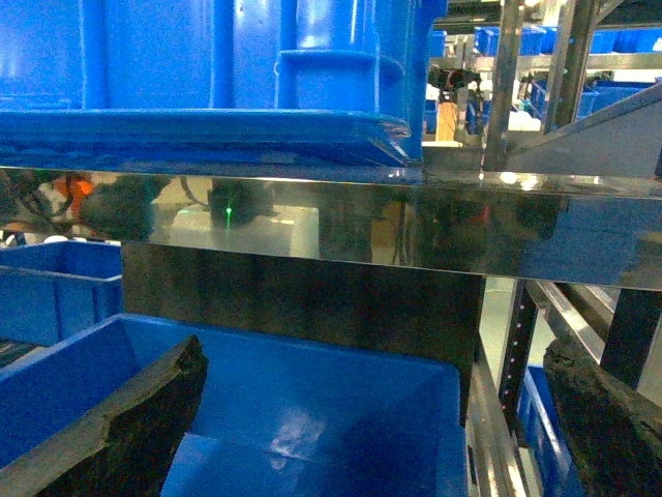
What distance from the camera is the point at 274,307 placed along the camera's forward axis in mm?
521

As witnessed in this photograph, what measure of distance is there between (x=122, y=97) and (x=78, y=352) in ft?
1.408

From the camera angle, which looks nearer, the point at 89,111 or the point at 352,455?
the point at 89,111

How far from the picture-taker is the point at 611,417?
0.078 m

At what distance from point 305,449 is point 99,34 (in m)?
0.495

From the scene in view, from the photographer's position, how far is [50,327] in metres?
0.849

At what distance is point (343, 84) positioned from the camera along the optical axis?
0.162m

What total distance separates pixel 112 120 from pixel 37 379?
0.422m

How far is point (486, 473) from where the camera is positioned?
0.531 meters

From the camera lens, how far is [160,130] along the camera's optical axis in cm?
18.0

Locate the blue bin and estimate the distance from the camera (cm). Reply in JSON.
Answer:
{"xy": [341, 404], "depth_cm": 50.1}

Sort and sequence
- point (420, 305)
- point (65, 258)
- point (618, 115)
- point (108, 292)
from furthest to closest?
point (65, 258)
point (108, 292)
point (420, 305)
point (618, 115)

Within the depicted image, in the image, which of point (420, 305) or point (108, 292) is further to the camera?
point (108, 292)

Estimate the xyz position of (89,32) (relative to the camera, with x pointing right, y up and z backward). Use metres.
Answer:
(-0.112, 0.103, -0.189)

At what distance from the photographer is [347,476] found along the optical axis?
51.3 cm

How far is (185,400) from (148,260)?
1.716 ft

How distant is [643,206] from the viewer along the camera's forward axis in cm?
15.0

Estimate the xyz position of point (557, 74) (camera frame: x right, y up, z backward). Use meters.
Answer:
(0.426, 0.359, -0.802)
